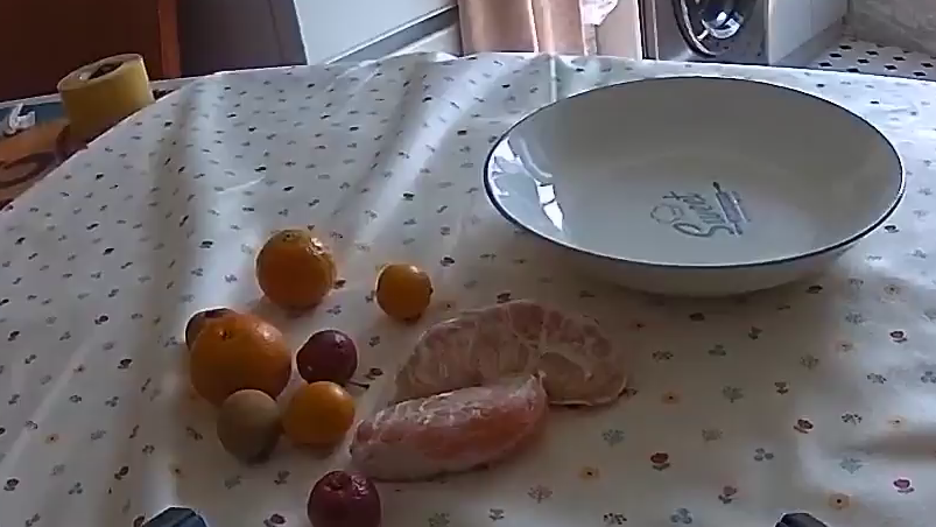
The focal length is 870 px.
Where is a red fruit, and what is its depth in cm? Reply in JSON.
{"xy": [344, 506], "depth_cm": 28.6}
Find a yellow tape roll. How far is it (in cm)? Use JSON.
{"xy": [101, 90], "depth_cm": 66.2}
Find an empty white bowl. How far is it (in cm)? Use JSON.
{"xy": [692, 157], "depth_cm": 47.4}
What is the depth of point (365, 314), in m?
0.403
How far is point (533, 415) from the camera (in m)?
0.311
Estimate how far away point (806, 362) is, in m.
0.335
